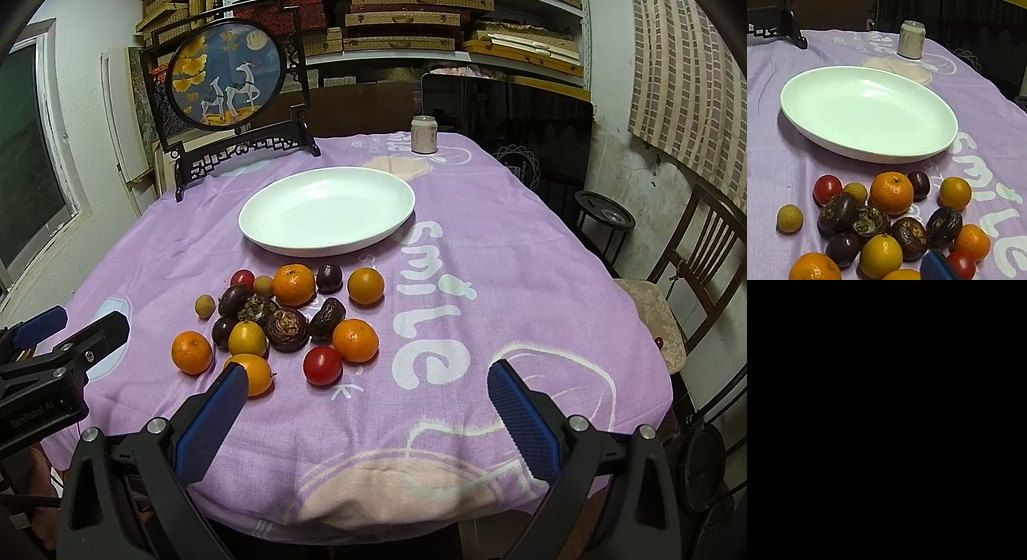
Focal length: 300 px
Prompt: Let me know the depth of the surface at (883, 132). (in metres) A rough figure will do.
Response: The camera's distance to the surface at (883, 132) comes out to 0.41 m.

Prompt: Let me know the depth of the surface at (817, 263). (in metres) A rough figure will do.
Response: The camera's distance to the surface at (817, 263) comes out to 0.19 m.

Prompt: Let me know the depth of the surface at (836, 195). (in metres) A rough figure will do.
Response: The camera's distance to the surface at (836, 195) comes out to 0.26 m.

